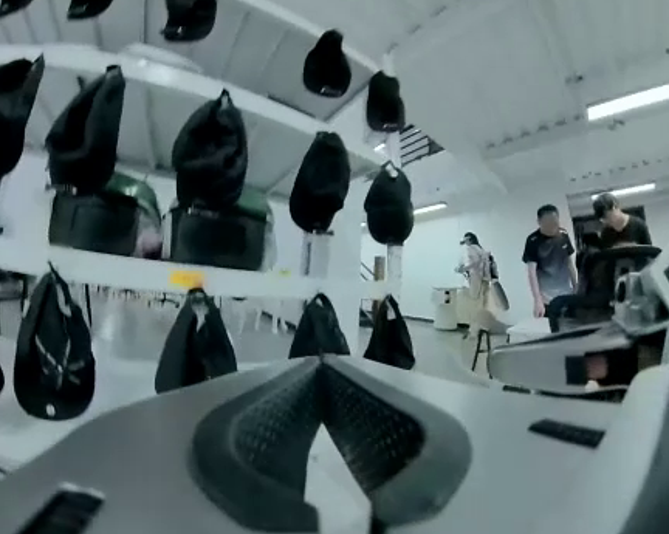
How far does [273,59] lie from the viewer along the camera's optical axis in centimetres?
68.1

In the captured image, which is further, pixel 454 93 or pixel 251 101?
pixel 454 93

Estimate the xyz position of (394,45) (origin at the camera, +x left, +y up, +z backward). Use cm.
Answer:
(-52.5, 178.5, -140.5)

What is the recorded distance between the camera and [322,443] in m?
0.555

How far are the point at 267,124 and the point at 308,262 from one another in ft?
2.526

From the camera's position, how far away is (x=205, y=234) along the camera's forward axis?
0.541 metres

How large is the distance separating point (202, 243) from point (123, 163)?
2.104 ft

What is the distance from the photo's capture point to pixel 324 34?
0.506m

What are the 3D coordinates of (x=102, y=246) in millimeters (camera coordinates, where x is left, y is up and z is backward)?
(560, 36, -416)

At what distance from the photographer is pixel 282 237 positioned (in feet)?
3.923

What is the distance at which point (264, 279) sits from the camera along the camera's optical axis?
1.553 ft

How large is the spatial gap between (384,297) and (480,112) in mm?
2692

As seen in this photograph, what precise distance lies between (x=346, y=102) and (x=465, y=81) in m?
1.678

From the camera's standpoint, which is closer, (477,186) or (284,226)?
(284,226)

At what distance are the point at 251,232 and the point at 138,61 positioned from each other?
0.510 metres

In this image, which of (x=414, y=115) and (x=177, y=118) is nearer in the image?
(x=177, y=118)

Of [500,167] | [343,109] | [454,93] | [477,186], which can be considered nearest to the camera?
[343,109]

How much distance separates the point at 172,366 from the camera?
317mm

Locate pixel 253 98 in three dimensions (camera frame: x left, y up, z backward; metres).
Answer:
(0.189, 0.400, -0.450)

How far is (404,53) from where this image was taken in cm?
137.2

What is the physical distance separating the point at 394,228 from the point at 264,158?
494 mm

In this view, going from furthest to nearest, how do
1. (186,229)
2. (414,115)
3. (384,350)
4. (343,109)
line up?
(414,115) → (343,109) → (384,350) → (186,229)

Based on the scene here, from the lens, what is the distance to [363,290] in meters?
0.636
